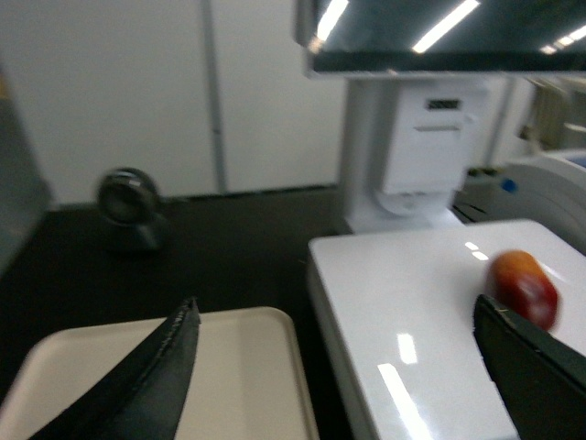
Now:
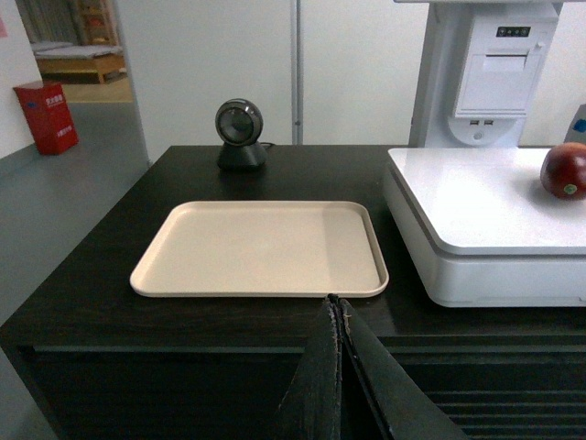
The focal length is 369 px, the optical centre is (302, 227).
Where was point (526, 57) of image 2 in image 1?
[458, 130]
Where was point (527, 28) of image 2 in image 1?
[459, 102]
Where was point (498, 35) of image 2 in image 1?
[428, 108]
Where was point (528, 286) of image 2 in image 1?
out of view
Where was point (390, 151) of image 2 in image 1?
[314, 245]
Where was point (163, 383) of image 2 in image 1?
out of view
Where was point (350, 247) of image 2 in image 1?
[272, 389]
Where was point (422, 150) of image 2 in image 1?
[350, 241]
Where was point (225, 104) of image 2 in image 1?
[108, 177]
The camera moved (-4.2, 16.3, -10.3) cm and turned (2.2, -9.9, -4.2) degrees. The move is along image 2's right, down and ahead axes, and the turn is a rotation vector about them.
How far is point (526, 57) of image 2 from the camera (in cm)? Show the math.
Same point in image 1: (458, 130)
Lens distortion: small
Corrected for the turn = (458, 130) rotated by (-2.2, 9.9, 4.2) degrees = (545, 152)
Parallax in y = 152 - 57 = 95 px
Pixels from centre = 152 - 227 = -75 px
Depth = (focal length * move down - pixels from centre * move ahead) / parallax = (369 * 16.3 - (-75) * (-10.3)) / 95 = (6014.7 - 772.5) / 95 = 5242.2 / 95 = 55.2 cm
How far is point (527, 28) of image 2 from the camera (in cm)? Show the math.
Same point in image 1: (459, 102)
Lens distortion: small
Corrected for the turn = (459, 102) rotated by (-2.2, 9.9, 4.2) degrees = (548, 121)
Parallax in y = 121 - 28 = 93 px
Pixels from centre = 121 - 227 = -106 px
Depth = (focal length * move down - pixels from centre * move ahead) / parallax = (369 * 16.3 - (-106) * (-10.3)) / 93 = (6014.7 - 1091.8) / 93 = 4922.9 / 93 = 52.9 cm
